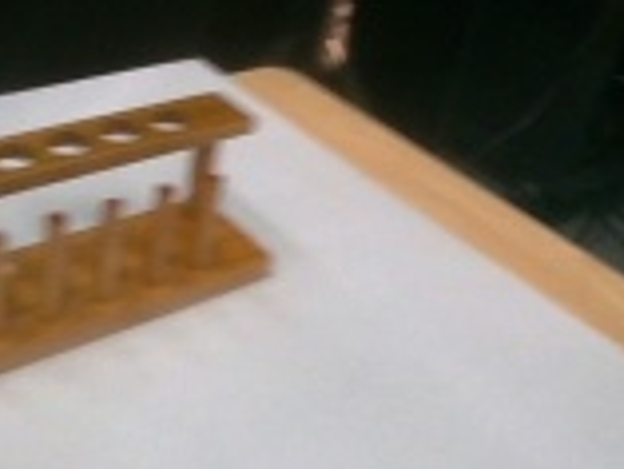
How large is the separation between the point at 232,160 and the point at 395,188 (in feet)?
0.406

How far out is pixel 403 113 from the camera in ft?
5.681

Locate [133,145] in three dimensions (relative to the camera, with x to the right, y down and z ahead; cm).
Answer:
(-8.7, -4.4, 41.3)

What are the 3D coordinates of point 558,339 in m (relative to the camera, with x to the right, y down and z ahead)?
(0.128, 0.056, 0.501)

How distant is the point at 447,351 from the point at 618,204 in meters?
1.447

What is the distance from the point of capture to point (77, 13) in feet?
4.325

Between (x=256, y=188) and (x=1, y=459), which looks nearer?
(x=1, y=459)

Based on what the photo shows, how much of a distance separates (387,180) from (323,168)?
62mm

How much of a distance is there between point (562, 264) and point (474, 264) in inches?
3.35

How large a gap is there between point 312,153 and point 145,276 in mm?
218

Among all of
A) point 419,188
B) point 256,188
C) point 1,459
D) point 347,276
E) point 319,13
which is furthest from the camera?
point 319,13

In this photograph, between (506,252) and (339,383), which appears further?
(506,252)

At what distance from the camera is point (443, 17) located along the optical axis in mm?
1605

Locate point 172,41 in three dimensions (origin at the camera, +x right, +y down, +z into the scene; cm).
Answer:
(-25.3, -35.0, 153.9)

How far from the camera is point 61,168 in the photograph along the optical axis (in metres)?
0.385

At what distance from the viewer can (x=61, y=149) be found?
408 millimetres

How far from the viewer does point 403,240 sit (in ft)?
1.810

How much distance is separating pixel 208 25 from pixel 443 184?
1.025 metres

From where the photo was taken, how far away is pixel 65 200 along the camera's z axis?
51.0 cm

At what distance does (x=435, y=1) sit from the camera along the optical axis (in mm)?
1595

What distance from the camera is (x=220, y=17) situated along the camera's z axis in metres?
1.595

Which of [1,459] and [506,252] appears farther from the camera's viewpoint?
[506,252]

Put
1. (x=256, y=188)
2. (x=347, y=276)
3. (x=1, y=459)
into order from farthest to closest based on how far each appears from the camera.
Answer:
(x=256, y=188) → (x=347, y=276) → (x=1, y=459)
